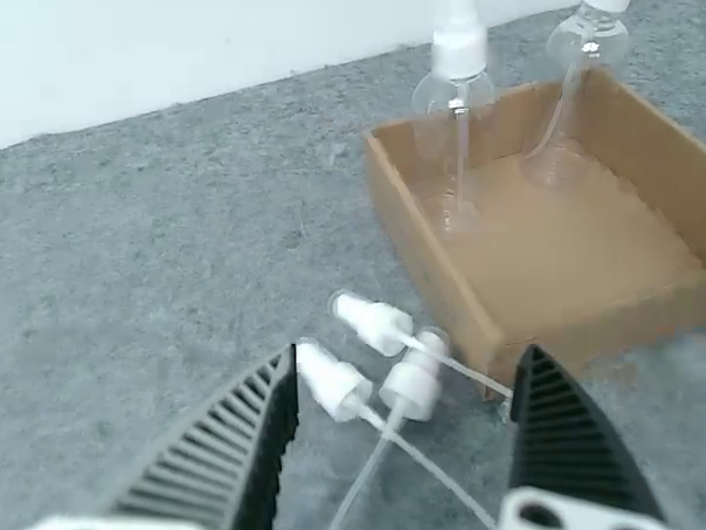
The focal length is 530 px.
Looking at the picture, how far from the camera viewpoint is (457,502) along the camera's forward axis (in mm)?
221

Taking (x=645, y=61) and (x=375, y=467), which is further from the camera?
(x=645, y=61)

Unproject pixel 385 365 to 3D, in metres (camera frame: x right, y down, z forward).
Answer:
(0.016, 0.051, 0.264)

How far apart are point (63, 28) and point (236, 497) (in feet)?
1.362

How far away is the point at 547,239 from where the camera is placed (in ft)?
1.025

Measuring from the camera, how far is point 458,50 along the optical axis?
0.243 m

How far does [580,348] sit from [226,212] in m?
0.224

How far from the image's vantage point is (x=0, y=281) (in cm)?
33.4

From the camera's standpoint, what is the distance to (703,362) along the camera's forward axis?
250mm

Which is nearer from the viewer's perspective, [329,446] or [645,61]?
[329,446]

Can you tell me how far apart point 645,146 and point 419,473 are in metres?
0.228

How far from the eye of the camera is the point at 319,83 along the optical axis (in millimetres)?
422

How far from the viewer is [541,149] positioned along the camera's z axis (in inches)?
13.66

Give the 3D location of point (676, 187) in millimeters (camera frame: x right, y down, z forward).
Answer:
(180, -43, 295)

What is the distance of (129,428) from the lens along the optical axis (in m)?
0.261

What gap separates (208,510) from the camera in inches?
3.09

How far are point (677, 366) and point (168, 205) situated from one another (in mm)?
308

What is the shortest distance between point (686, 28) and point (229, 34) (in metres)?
0.376

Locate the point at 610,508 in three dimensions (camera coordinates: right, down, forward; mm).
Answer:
(37, 35, 76)

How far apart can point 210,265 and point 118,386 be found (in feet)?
0.276
